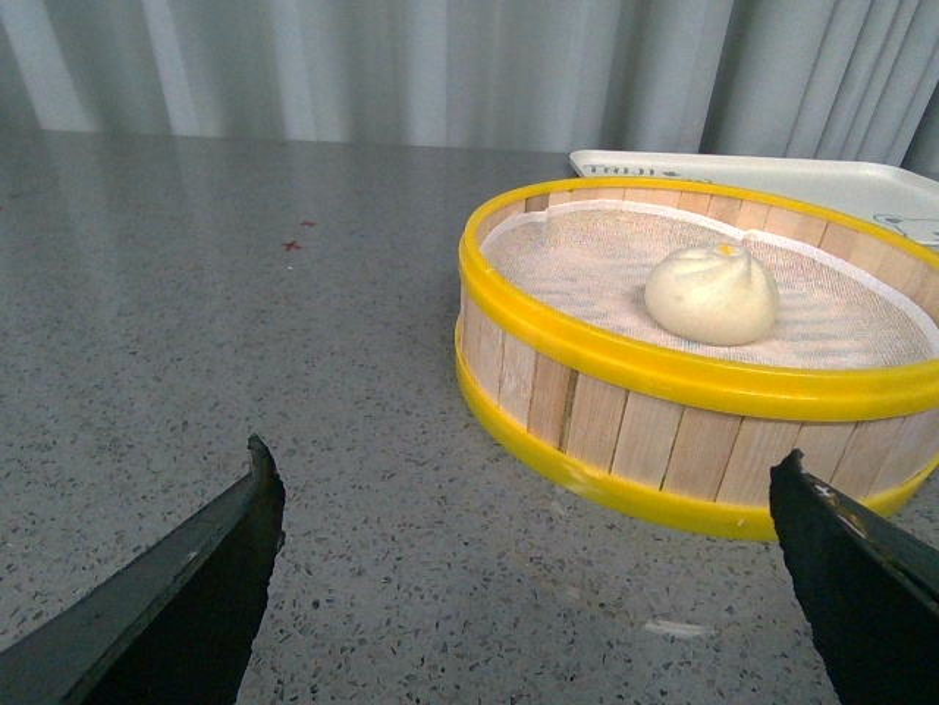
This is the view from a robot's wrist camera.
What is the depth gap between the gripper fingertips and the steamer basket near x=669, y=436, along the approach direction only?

2.9 in

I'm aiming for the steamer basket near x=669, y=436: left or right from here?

right

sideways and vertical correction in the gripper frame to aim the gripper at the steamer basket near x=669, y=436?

2.2 in right / 1.8 in down

